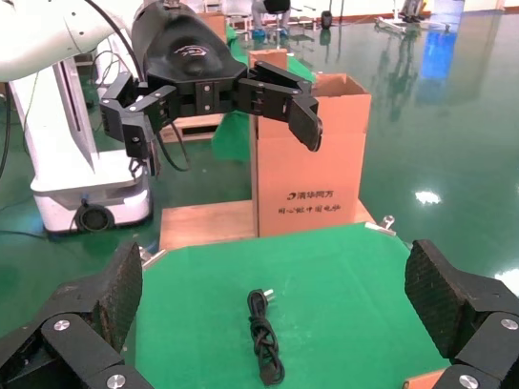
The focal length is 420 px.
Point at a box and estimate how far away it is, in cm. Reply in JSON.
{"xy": [304, 180], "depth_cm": 170.7}
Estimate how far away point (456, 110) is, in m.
3.412
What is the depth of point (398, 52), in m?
4.826
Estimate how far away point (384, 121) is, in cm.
326.7
